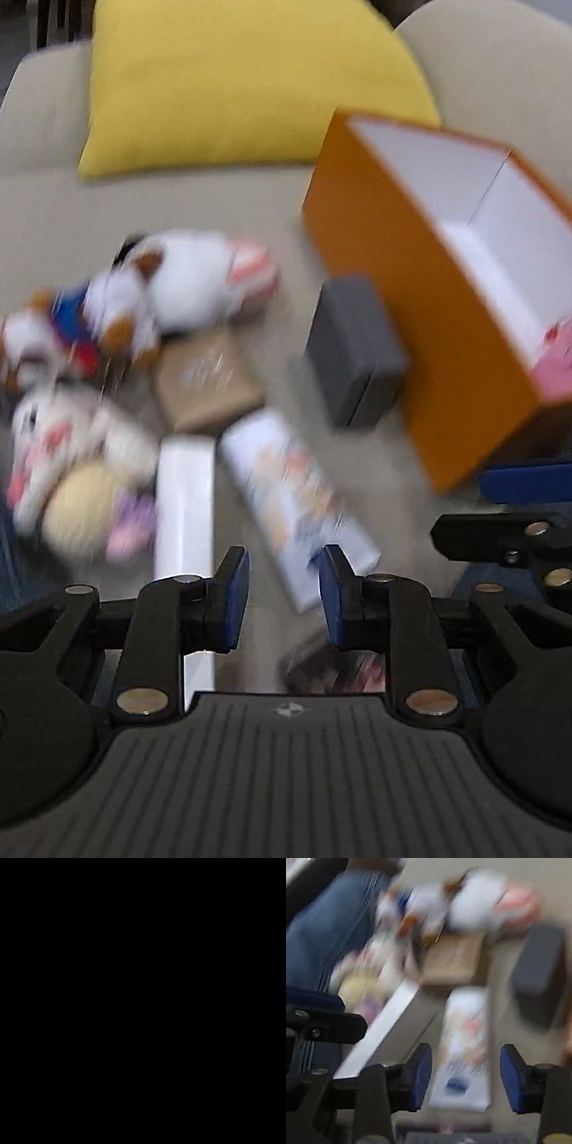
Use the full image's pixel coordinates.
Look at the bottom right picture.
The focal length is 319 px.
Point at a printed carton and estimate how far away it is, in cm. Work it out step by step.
Pixel: (466, 1042)
Endpoints: (457, 1111), (463, 987)
Apparent size = √((463 − 457)² + (1111 − 987)²) = 124 px
True size ≈ 12.1 cm
Depth = focal length × true size ÷ apparent size = 319 × 12.1 ÷ 124 = 31.1 cm
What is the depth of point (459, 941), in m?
0.337
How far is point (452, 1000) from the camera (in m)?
0.317
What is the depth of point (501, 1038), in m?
0.308
